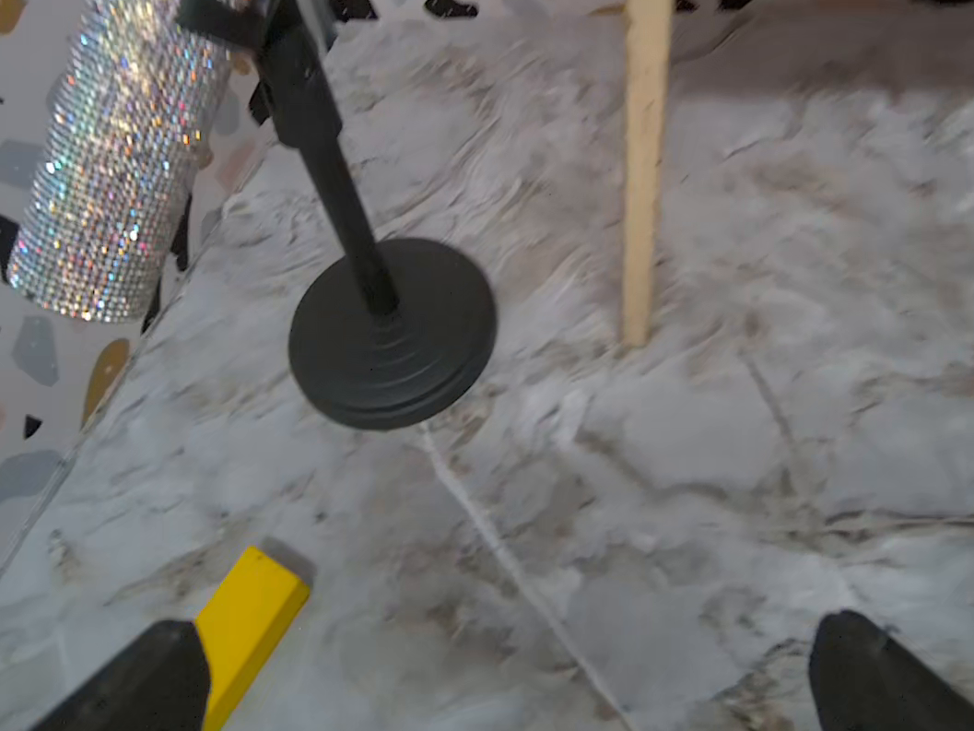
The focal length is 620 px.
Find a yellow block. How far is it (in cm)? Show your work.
Location: (262, 594)
Endpoints: (194, 620), (262, 665)
Span in pixels = √((262 − 194)² + (665 − 620)²) = 82 px
Physical span ≈ 3.4 cm
Distance = focal length × physical span / span in pixels = 620 × 3.4 / 82 = 25.7 cm
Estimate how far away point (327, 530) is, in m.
0.28
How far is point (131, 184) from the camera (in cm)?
17.6
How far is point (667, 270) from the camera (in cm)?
34.3
